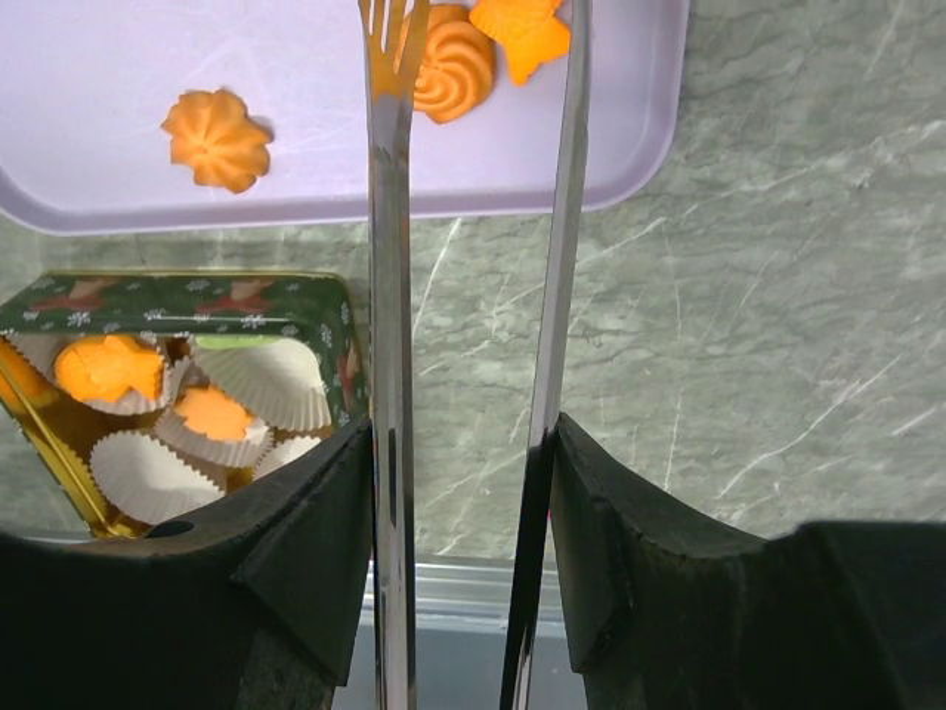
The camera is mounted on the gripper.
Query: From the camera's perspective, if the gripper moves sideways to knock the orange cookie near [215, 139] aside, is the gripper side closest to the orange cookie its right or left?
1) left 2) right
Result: 1
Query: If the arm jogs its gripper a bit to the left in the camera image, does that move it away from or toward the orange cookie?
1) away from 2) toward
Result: 2
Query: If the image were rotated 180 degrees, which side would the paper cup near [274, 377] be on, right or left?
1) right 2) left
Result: 1
